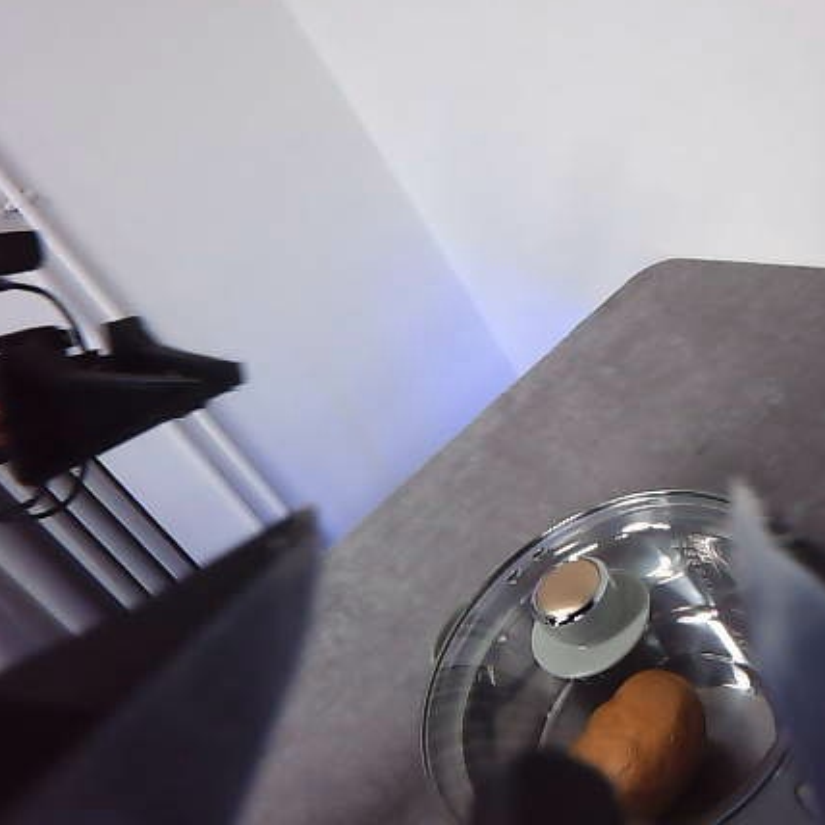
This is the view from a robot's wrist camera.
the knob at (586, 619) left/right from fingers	Right 2.9 cm.
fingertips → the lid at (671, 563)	43.7 cm.
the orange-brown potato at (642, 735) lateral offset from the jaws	Right 6.1 cm.
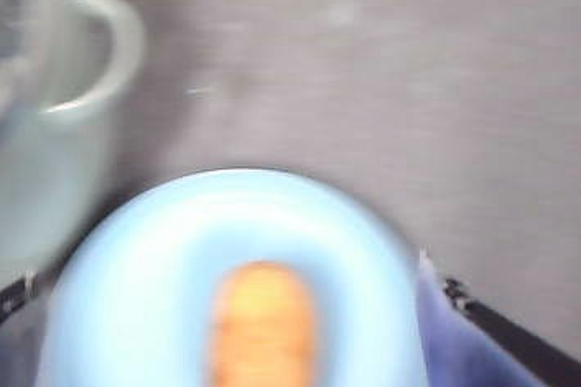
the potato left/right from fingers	Right 1.4 cm.
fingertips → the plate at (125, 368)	29.0 cm.
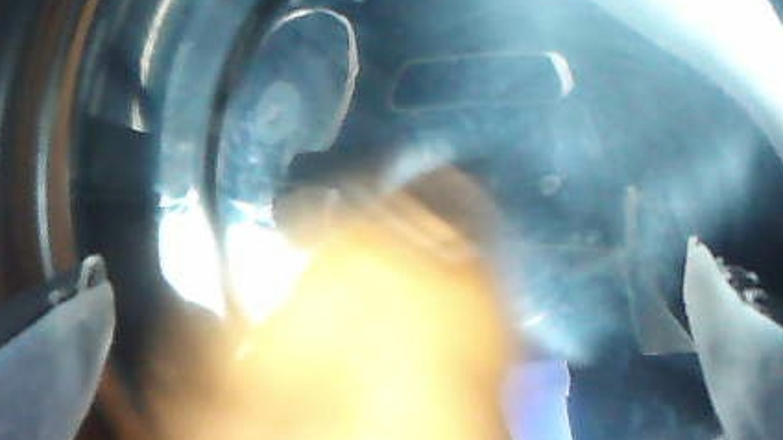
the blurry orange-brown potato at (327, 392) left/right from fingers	Left 1.5 cm.
